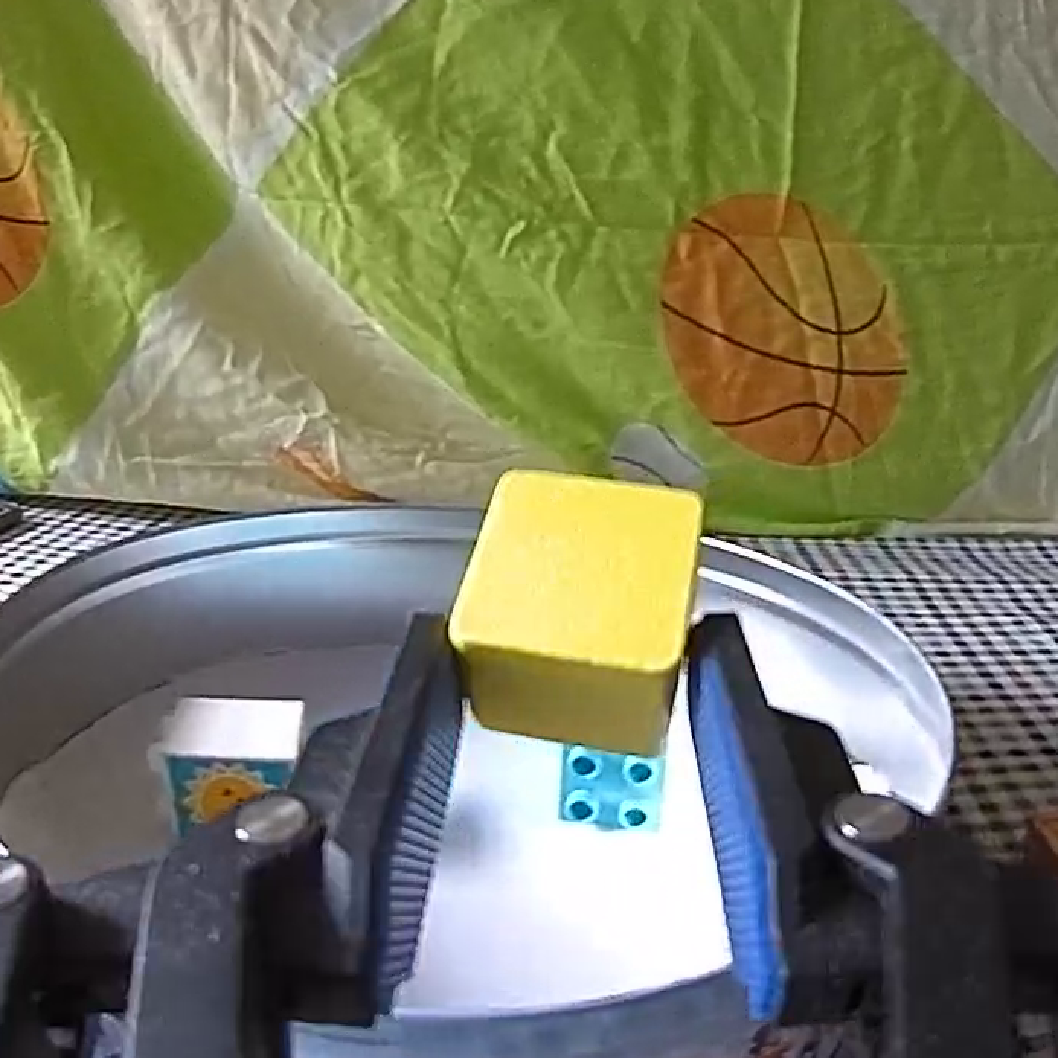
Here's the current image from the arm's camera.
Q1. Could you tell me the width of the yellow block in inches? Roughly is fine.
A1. 1 inch

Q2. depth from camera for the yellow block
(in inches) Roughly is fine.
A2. 4 inches

